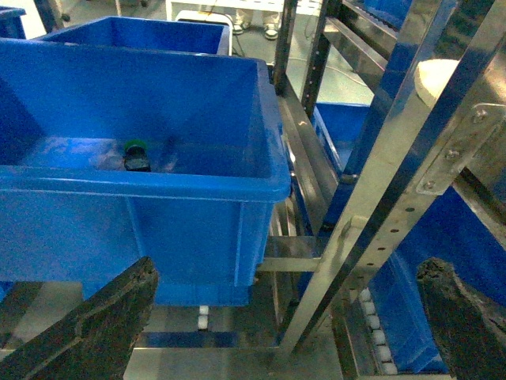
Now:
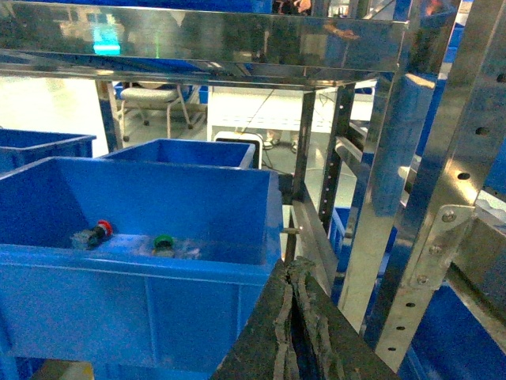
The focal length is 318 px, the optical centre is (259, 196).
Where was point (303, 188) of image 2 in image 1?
[284, 81]
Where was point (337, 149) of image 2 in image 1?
[326, 34]
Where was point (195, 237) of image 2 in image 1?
[171, 140]
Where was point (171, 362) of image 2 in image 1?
[164, 279]
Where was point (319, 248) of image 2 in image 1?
[305, 149]
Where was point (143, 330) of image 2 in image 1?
[130, 252]
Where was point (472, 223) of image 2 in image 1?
[501, 125]
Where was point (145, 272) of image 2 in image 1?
[125, 192]
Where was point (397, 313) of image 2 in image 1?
[394, 217]
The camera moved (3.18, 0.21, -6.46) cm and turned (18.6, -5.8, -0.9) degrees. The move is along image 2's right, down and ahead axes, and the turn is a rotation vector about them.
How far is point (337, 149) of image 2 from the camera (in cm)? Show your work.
Match in image 1: (326, 34)
Lens distortion: small
Corrected for the turn = (326, 34) rotated by (-18.6, 5.8, 0.9) degrees = (354, 148)
Shift in x = 354 - 337 = 17 px
Pixels from centre = 354 - 259 = 95 px
Depth = (focal length · move right - pixels from centre · move ahead) / shift = (318 · 3.18 - 95 · (-6.46)) / 17 = (1011.24 - (-613.7)) / 17 = 1624.94 / 17 = 95.6 cm
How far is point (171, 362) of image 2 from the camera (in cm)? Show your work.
Match in image 1: (164, 279)
Lens distortion: small
Corrected for the turn = (164, 279) rotated by (-18.6, 5.8, 0.9) degrees = (184, 398)
Shift in y = 398 - 362 = 36 px
Pixels from centre = 398 - 196 = 202 px
Depth = (focal length · move down - pixels from centre · move ahead) / shift = (318 · 0.21 - 202 · (-6.46)) / 36 = (66.78 - (-1304.92)) / 36 = 1371.7 / 36 = 38.1 cm
